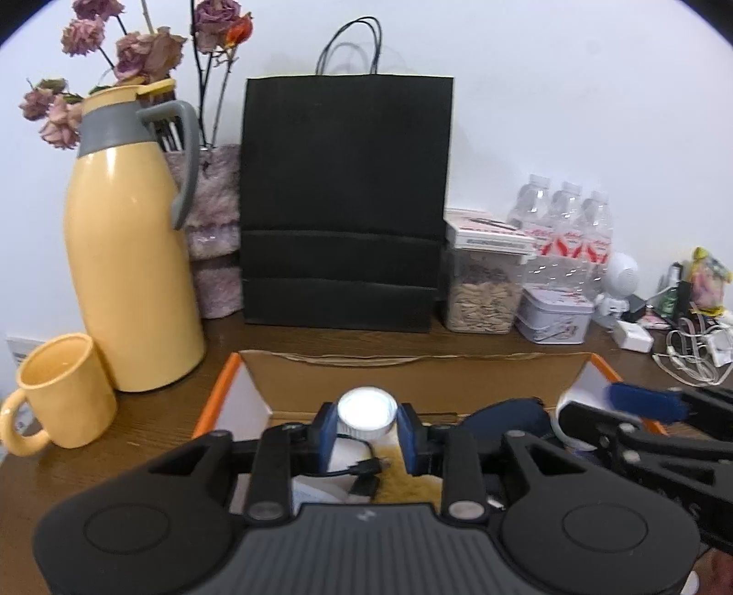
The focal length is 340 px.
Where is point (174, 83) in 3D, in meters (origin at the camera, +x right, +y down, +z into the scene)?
(-0.178, -0.227, 0.213)

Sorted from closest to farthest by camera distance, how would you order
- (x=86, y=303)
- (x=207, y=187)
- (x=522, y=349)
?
(x=86, y=303), (x=207, y=187), (x=522, y=349)

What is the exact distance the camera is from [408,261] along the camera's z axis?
0.41 m

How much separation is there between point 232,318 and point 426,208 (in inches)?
11.82

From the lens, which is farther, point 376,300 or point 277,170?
point 376,300

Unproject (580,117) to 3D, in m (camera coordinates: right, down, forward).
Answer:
(0.348, -0.349, 0.395)

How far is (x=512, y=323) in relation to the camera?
476 mm

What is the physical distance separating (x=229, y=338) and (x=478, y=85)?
50.7 cm

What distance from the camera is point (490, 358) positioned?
0.27 meters

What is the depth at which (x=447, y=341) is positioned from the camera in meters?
0.43

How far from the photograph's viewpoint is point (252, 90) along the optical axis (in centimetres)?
31.7

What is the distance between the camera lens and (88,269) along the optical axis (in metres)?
0.23

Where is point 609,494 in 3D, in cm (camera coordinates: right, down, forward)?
(5.3, 3.6, 5.5)

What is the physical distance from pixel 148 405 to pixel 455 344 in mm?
368

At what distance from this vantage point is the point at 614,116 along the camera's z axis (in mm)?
381

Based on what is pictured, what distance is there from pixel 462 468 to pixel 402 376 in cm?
19.9

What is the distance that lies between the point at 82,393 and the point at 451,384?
33.2 cm

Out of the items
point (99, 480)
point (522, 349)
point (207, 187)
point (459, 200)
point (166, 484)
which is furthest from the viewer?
point (459, 200)

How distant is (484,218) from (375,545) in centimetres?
44.9

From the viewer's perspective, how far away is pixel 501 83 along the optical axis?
38.4 centimetres

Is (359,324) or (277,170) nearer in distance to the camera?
(277,170)

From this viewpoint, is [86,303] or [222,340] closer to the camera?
[86,303]

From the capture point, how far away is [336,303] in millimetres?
433
